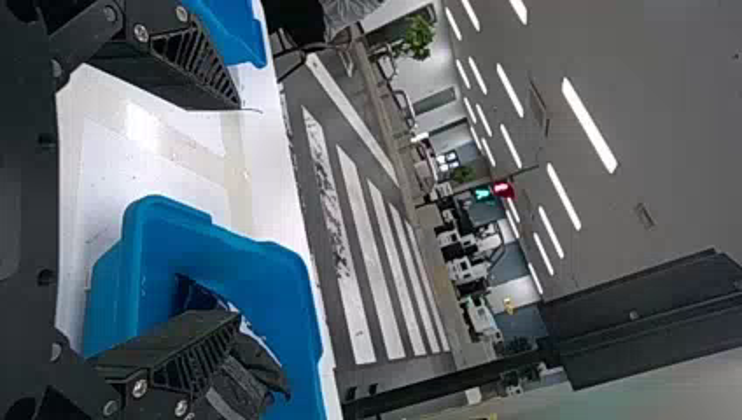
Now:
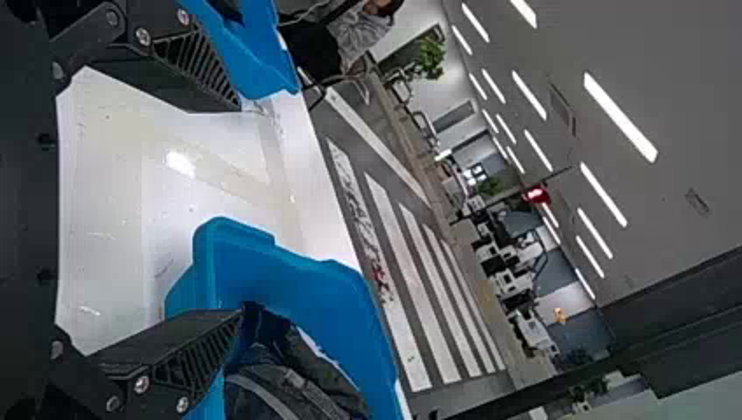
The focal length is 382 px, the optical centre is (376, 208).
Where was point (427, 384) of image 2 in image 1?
[372, 358]
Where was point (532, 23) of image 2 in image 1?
[523, 18]
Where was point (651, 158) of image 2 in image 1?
[611, 169]
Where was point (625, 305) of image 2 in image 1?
[560, 305]
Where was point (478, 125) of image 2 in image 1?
[458, 112]
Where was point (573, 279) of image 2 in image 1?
[525, 272]
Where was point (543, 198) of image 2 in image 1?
[508, 193]
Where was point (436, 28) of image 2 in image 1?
[429, 8]
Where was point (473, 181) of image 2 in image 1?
[445, 167]
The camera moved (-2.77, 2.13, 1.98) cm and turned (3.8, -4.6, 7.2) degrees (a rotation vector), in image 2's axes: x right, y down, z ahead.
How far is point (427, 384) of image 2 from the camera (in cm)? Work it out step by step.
In image 1: (372, 358)
Lens distortion: small
With the camera's turn undone = (372, 358) rotated by (-3.8, 4.6, -7.2) degrees = (424, 386)
Parallax in x = 424 − 427 = -3 px, too small to triangulate
Depth ≈ 275.3 cm
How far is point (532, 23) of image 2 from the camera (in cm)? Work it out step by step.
In image 1: (523, 18)
Lens distortion: small
With the camera's turn undone = (523, 18) rotated by (-3.8, 4.6, -7.2) degrees = (530, 25)
Parallax in x = 530 − 532 = -2 px, too small to triangulate
Depth ≈ 504.8 cm
